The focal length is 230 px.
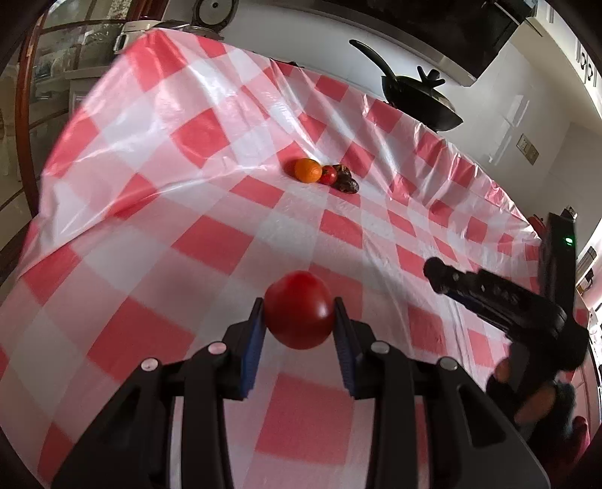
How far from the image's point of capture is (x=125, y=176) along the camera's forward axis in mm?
156

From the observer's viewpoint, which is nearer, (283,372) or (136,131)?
(283,372)

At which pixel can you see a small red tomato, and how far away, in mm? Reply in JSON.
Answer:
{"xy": [328, 174], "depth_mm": 350}

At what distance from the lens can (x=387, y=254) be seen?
28.1 centimetres

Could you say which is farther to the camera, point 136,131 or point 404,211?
point 404,211

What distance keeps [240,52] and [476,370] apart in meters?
0.52

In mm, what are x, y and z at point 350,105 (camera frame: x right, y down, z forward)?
(93, -264, 366)

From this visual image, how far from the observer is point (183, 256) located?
0.547 feet

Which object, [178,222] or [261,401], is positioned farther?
[178,222]

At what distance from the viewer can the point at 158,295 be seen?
0.443 ft

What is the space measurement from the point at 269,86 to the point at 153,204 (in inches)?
9.87

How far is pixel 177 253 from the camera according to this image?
0.545 ft

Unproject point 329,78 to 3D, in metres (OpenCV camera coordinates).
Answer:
(0.054, -0.316, 0.345)

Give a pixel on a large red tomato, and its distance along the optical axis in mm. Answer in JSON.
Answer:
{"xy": [298, 309], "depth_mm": 99}

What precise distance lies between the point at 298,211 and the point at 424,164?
30.0 centimetres

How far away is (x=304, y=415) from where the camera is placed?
114 millimetres

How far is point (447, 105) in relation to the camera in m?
0.48

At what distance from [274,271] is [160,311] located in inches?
3.82

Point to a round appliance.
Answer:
[216, 9]

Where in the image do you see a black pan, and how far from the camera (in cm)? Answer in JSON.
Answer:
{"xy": [418, 98], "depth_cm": 48.6}

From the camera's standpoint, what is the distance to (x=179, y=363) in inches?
2.89

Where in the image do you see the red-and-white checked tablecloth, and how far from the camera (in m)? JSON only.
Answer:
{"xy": [211, 240], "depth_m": 0.190}
